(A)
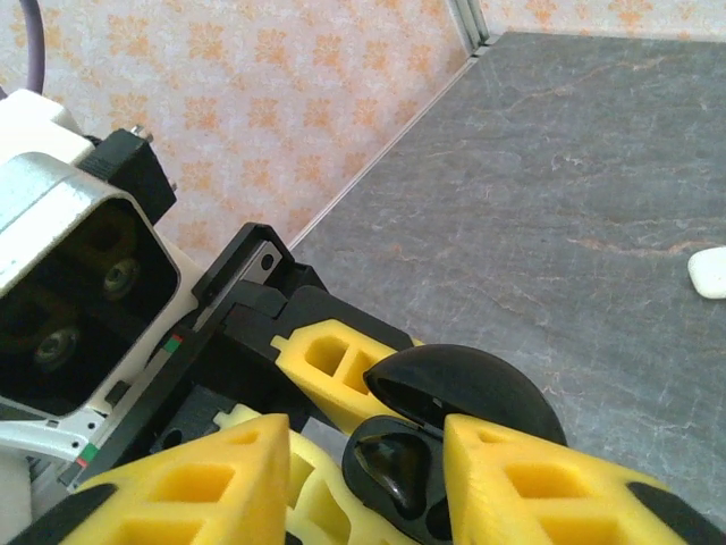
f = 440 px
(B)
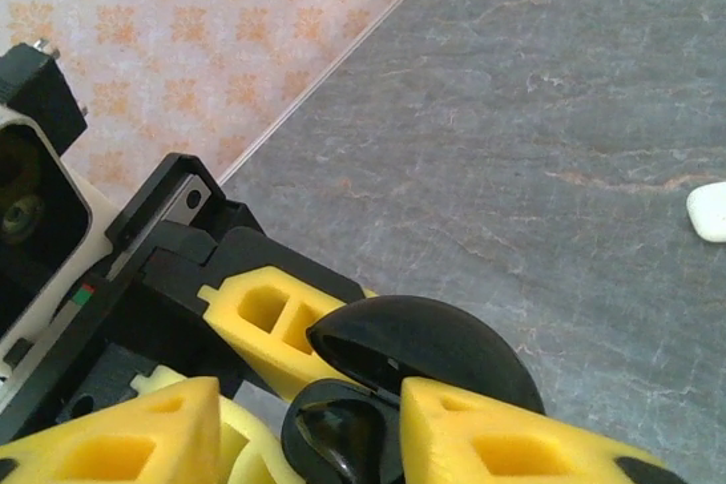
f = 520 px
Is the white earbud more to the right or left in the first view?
right
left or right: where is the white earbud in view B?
right
